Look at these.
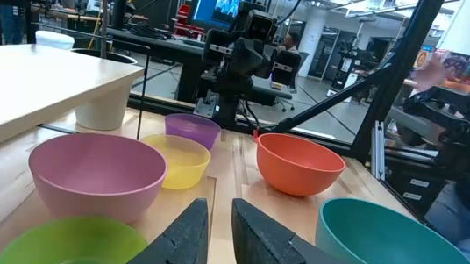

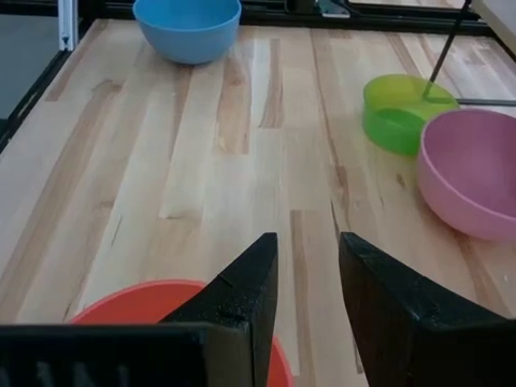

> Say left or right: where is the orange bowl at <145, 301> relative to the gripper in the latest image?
left
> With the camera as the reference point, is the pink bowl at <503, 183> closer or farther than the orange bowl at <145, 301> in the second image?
farther
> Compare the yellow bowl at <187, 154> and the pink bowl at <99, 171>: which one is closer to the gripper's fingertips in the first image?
pink bowl
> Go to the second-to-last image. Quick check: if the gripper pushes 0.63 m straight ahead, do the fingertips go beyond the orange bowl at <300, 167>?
yes
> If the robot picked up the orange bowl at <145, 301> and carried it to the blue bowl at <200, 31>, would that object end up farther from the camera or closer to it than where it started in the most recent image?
farther
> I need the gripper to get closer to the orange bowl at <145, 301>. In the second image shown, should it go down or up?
down
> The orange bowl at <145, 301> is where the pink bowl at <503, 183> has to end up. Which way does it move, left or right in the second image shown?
left
